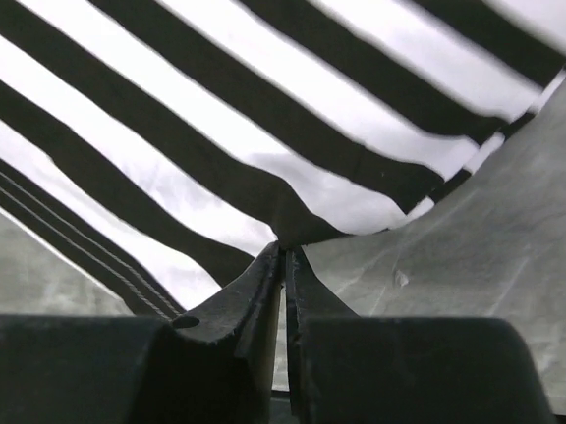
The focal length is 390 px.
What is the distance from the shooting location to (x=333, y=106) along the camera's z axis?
16.5cm

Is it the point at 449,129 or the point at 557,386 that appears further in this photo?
the point at 557,386

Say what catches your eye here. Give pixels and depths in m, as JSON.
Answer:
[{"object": "striped hem", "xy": [300, 223], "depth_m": 0.183}]

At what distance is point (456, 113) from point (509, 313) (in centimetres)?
10.0

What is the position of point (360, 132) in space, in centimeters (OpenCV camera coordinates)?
(3.4, -3.5, 16.6)

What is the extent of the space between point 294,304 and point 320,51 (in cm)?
11.4

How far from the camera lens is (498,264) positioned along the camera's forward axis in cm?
17.5

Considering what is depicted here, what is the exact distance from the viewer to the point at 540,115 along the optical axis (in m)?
0.153

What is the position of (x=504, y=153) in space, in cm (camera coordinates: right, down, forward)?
(9.5, -2.5, 16.0)

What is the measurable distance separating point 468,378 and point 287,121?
0.496ft

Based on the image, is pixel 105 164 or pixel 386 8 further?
pixel 105 164

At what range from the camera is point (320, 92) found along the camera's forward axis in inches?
6.48

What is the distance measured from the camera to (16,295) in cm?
23.5

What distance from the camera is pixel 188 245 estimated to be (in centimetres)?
20.1

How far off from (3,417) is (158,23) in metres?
0.173

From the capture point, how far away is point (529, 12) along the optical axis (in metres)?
0.142

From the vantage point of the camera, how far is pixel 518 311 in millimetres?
180

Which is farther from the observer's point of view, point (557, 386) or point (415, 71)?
point (557, 386)
